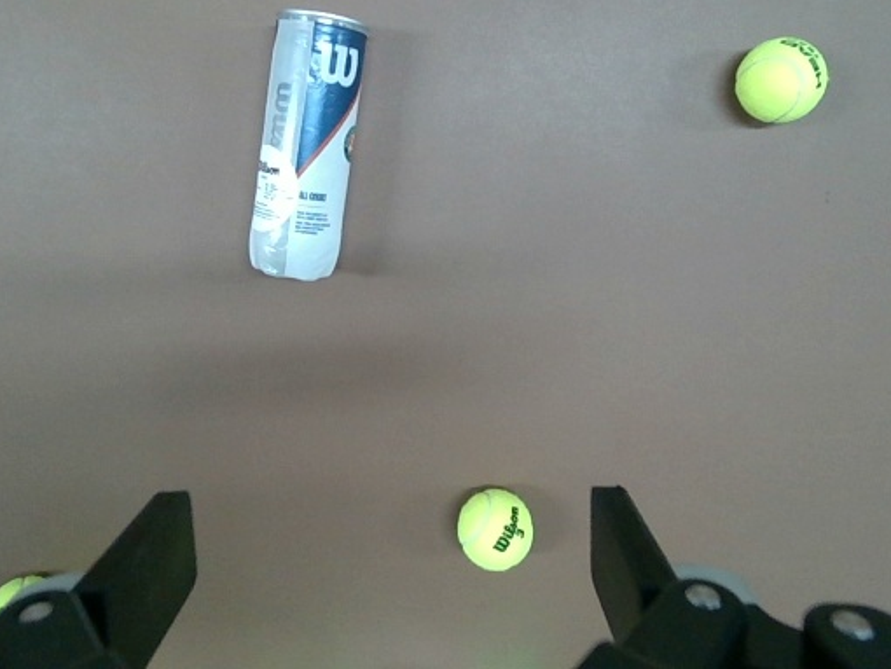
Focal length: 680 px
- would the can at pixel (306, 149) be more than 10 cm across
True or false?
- False
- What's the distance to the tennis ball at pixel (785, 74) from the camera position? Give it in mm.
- 515 mm
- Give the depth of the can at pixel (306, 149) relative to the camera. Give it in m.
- 0.528 m
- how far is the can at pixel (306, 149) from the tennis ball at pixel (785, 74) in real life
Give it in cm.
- 37.3 cm
